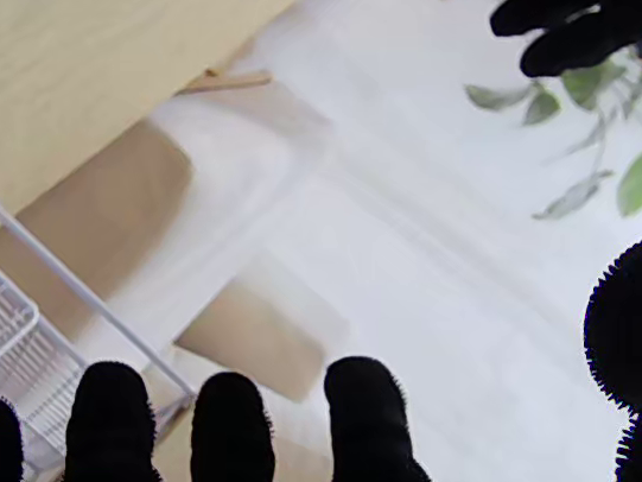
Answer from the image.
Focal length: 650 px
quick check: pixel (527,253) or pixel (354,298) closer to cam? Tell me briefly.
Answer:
Pixel (354,298), it seems.
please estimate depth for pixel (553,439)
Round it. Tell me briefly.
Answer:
72cm from the camera.
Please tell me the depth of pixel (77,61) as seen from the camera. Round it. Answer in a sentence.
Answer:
That's 38cm.
